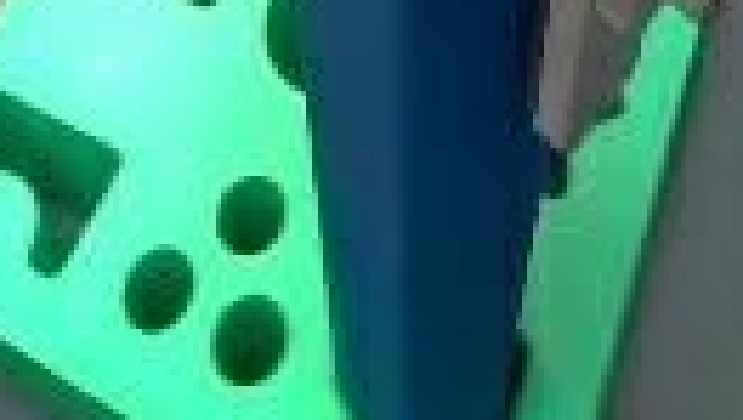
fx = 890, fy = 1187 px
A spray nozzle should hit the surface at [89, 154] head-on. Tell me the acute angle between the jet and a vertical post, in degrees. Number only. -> 84
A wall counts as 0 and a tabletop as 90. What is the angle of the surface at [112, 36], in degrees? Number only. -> 90
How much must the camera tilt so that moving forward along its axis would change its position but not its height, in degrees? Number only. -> 58
